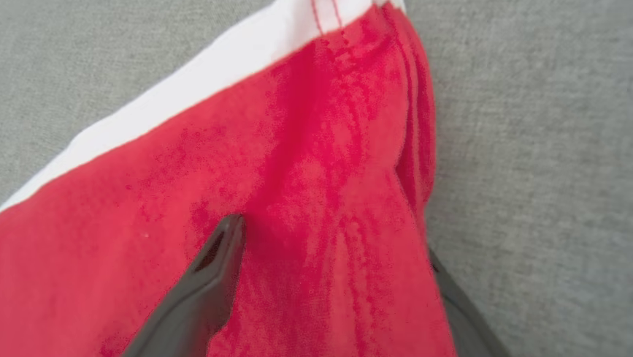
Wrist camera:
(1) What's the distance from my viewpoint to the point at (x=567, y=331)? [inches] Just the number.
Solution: 3.2
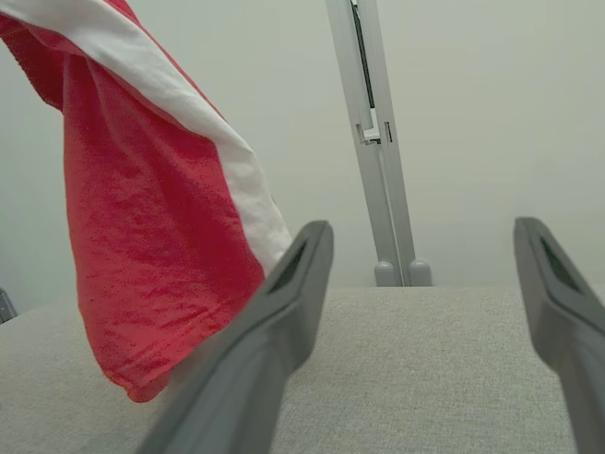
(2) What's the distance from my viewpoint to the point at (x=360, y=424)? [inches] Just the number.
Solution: 13.0
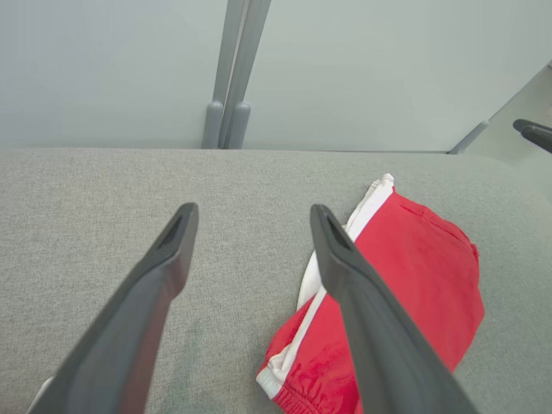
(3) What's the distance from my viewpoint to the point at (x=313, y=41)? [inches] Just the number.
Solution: 23.2
